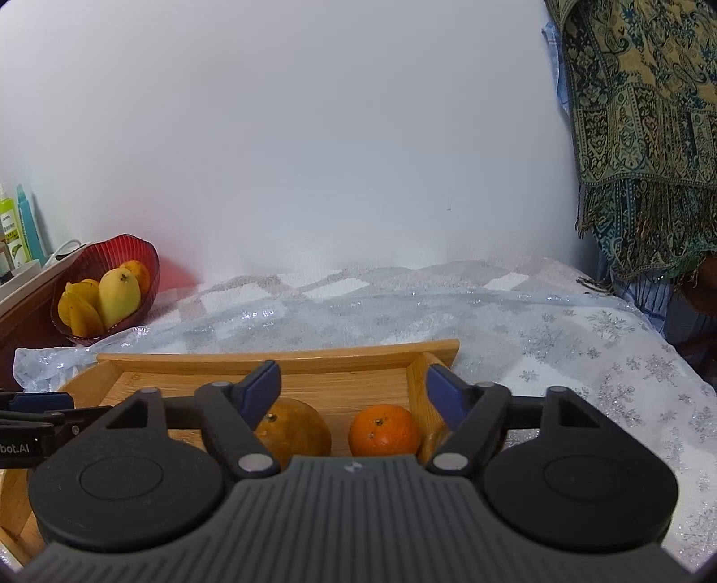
farther from camera: point (443, 324) or point (122, 120)? Point (122, 120)
Estimate depth: point (507, 138). 45.7 cm
What is the Euclidean distance between point (436, 206) and point (507, 138)? 16.6 cm
Can you tell me whether point (436, 206) or point (512, 343) is closer to the camera? Point (512, 343)
How far away does point (398, 259) sit from the point where this was shot? 55.8 cm
Estimate depth: point (451, 176). 49.4 cm
